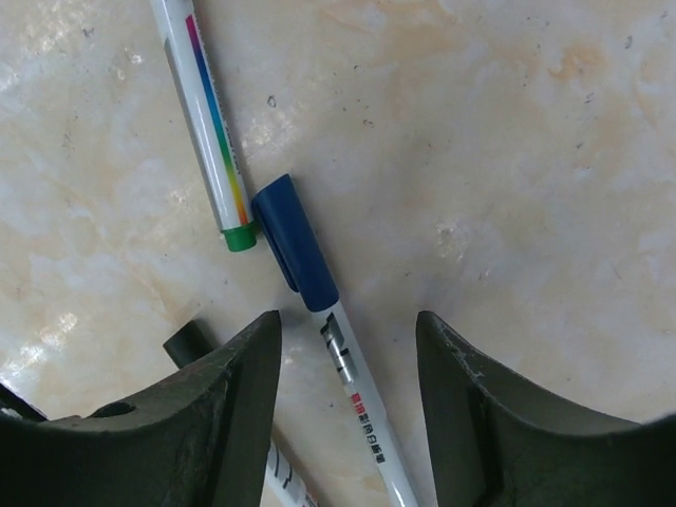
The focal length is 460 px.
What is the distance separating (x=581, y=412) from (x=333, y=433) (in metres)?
0.112

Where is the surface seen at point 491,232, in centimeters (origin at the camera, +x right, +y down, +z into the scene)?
(4.9, -0.7, 14.3)

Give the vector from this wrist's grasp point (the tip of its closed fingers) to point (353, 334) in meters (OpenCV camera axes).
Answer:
(0.001, 0.005, 0.002)

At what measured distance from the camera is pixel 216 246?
14.6cm

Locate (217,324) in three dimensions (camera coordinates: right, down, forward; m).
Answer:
(-0.040, 0.024, 0.153)

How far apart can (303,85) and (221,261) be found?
0.060 meters

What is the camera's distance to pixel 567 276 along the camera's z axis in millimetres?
147

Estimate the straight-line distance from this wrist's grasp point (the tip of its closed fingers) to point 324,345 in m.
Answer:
0.014

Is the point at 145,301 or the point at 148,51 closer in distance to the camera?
the point at 148,51

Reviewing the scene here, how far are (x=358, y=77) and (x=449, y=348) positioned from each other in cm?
8.0

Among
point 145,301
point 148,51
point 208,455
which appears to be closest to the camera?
point 208,455

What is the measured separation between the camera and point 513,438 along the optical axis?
0.054 meters

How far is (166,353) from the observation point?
6.16 inches

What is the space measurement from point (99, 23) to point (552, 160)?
136mm

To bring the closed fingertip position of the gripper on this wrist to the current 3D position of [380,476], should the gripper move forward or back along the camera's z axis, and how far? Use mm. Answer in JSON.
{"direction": "forward", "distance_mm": 22}

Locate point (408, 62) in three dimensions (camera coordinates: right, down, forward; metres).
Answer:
(0.020, -0.054, 0.129)

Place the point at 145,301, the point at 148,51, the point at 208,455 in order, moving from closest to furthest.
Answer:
the point at 208,455 → the point at 148,51 → the point at 145,301

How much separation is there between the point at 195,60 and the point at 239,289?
0.069 metres

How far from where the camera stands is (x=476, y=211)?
0.463 feet

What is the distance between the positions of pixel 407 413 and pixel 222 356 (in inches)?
3.47

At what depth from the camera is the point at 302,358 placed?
0.157m

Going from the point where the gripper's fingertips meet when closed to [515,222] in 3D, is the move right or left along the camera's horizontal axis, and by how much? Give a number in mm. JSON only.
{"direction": "right", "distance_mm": 53}

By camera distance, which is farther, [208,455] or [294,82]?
[294,82]

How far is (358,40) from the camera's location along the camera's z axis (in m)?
0.128

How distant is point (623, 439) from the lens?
0.036 meters

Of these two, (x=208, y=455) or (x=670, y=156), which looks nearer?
(x=208, y=455)

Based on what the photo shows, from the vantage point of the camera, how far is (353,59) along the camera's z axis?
12.9 cm
